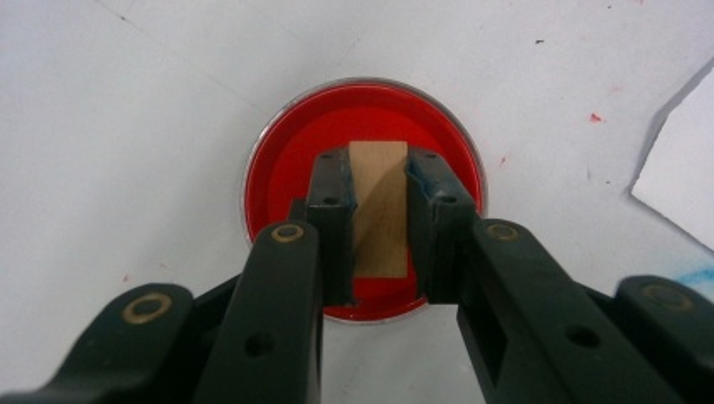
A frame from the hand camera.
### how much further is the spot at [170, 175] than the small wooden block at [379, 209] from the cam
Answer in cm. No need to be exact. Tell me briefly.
About 4 centimeters.

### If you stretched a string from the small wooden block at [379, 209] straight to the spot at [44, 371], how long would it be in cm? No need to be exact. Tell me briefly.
roughly 15 centimeters

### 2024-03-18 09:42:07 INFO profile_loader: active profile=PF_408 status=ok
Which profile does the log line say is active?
The active profile is PF_408.

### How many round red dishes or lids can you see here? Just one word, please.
One

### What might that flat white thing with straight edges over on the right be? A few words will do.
A piece of paper or card

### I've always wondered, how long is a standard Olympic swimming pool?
An Olympic swimming pool is 50 metres long.

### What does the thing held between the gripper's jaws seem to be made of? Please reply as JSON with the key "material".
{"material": "wood"}

